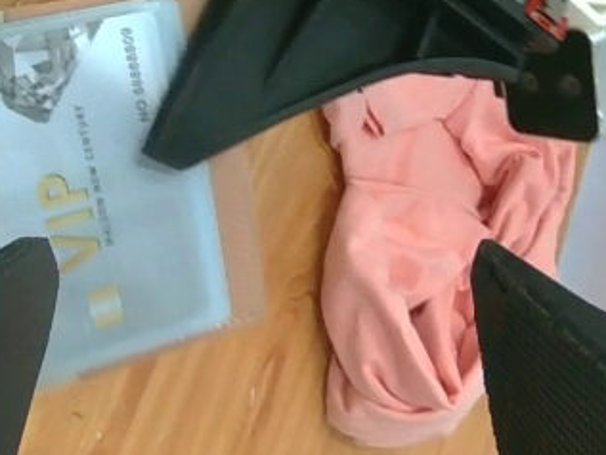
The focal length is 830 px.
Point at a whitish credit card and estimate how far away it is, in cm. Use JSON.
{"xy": [58, 173], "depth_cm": 20.5}
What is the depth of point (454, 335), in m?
0.57
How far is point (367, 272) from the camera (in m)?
0.47
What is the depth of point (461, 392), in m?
0.51
